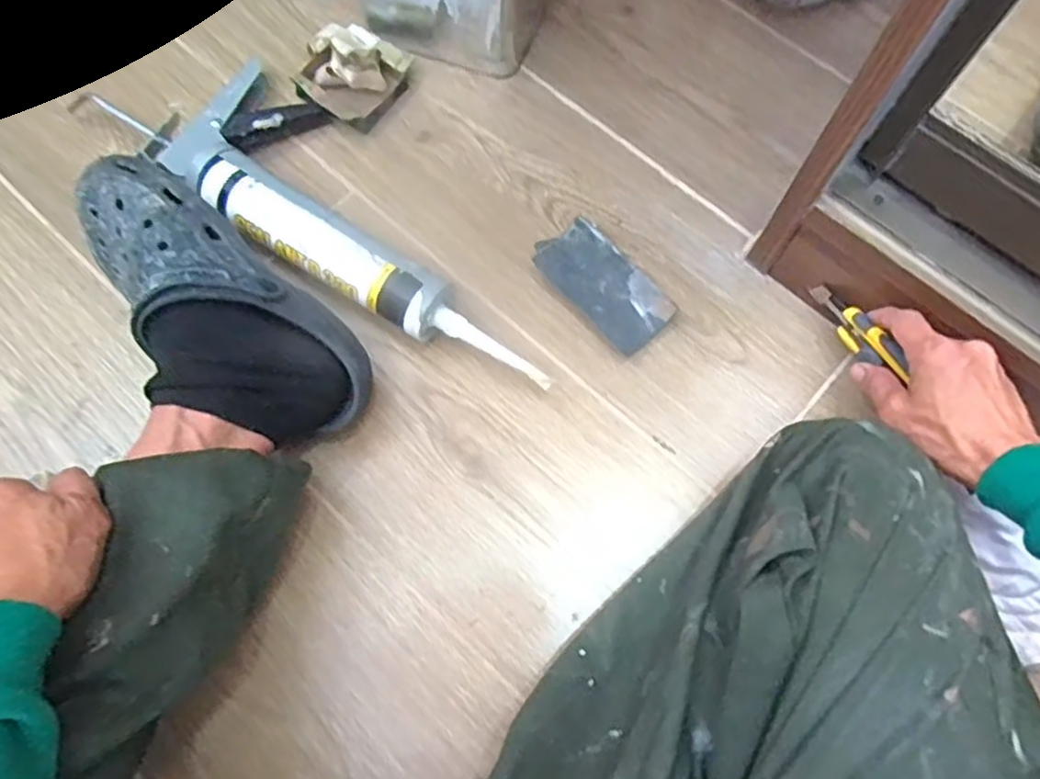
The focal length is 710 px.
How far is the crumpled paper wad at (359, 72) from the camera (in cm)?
64.1
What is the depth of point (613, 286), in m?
0.575
